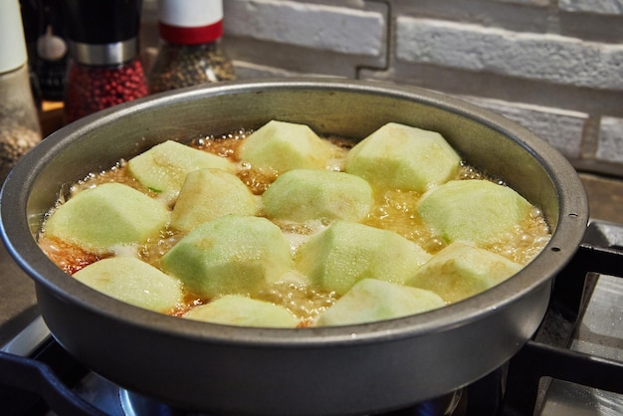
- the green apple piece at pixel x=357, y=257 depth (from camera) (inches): 22
